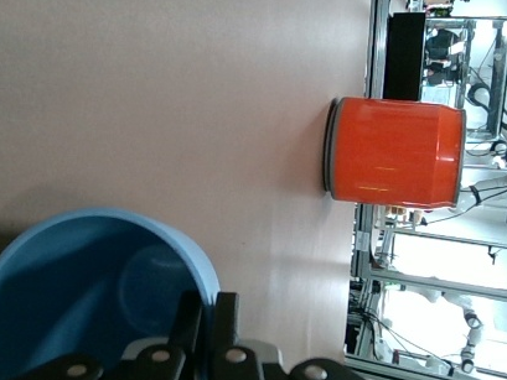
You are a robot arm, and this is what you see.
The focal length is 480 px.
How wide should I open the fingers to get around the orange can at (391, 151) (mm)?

Roughly 198 millimetres.

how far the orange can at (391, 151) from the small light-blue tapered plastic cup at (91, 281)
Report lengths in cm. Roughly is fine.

It comes to 59 centimetres.

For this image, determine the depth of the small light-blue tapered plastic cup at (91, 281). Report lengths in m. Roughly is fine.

Around 0.20 metres.

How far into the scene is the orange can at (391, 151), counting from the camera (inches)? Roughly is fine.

It's roughly 28 inches from the lens.

